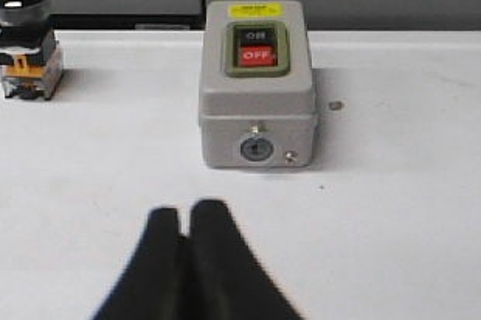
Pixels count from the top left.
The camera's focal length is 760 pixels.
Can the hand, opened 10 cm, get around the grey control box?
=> yes
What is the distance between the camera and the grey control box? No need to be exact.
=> 38 cm
